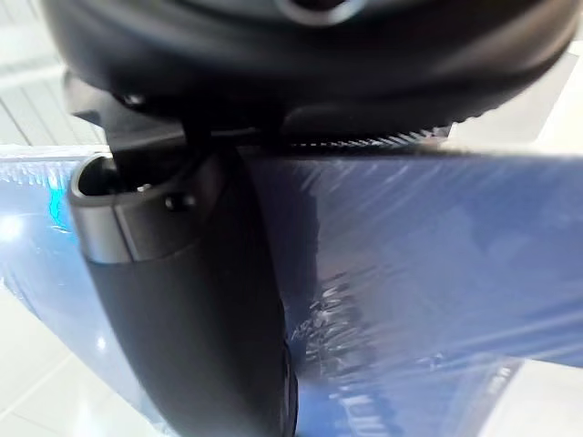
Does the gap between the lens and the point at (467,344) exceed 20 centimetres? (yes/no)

No.

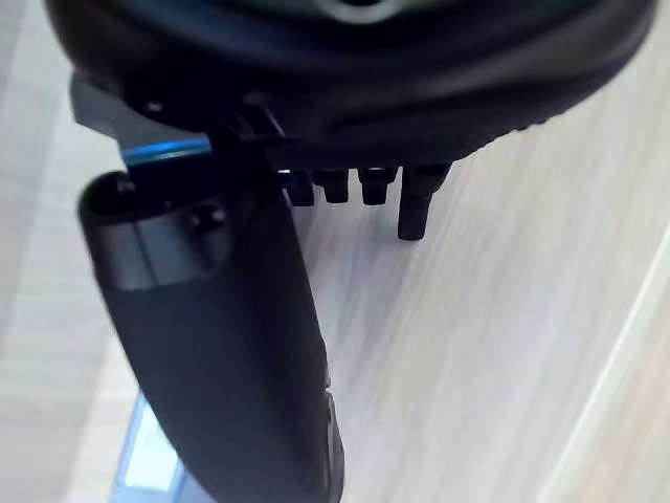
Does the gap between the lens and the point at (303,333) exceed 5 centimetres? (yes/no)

Yes.

